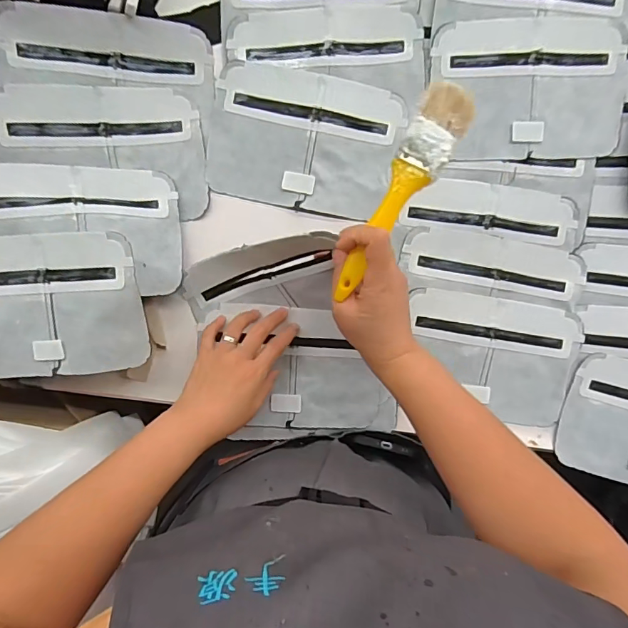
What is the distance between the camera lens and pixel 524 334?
0.49 meters

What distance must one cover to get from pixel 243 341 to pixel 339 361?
0.365 ft

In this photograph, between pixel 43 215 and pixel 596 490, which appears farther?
pixel 596 490

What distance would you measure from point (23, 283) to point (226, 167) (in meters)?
0.23

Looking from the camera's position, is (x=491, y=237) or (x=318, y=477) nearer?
(x=318, y=477)

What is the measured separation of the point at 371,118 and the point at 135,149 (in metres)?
0.24

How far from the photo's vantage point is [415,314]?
49.3 centimetres

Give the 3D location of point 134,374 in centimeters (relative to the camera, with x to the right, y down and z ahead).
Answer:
(-19.3, 6.5, 47.5)

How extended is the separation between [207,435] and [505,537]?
25.0cm

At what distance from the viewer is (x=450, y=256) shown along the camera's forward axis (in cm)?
49.4

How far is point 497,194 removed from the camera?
0.49 meters

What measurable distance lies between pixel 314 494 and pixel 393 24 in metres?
0.45

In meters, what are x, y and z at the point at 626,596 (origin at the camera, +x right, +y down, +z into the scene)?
(0.181, 0.164, 0.261)

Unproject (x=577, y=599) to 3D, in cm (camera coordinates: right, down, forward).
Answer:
(12.5, 13.6, 21.2)

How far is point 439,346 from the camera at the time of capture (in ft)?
1.63

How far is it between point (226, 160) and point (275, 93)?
81 mm

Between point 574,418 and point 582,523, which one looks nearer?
point 582,523

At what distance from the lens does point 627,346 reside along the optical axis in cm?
49.8

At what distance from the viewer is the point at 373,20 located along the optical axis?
470 mm

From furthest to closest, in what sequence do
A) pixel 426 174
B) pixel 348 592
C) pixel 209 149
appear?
pixel 209 149 → pixel 426 174 → pixel 348 592

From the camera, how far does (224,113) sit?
1.550 ft

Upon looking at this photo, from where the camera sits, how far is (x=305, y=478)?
381mm

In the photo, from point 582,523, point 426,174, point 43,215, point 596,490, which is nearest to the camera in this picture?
point 582,523
